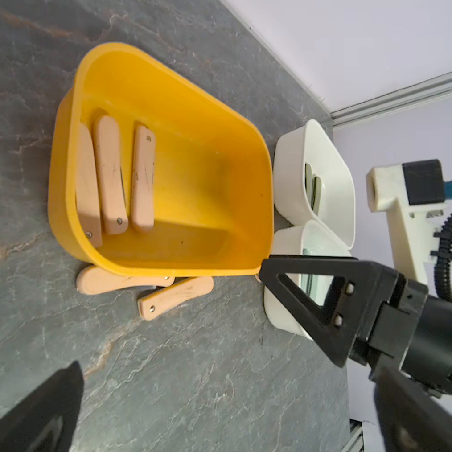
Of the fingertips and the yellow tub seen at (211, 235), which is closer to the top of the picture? The yellow tub seen at (211, 235).
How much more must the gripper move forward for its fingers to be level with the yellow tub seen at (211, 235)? 26.2 cm.
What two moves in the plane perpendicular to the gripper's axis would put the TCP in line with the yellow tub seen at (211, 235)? 0.9 cm left, then 10.2 cm down.
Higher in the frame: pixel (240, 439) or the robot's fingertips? The robot's fingertips.
